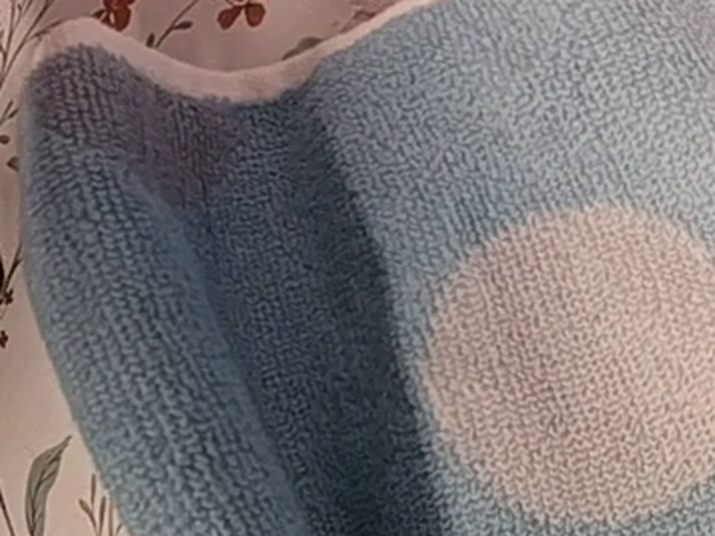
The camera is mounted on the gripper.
Relative to the camera, the spot at pixel (285, 62) sits at a depth of 0.13 m.
The spot at pixel (558, 120) and the blue towel at (510, 359) are 0.04 m apart.
The straight-line distance between the spot at pixel (247, 377) and the spot at pixel (285, 62) is 0.06 m.
The spot at pixel (431, 467) appears at a camera distance of 0.10 m.
Subtracting the depth of the blue towel at (510, 359) from that of the spot at pixel (66, 491) gives 0.03 m.
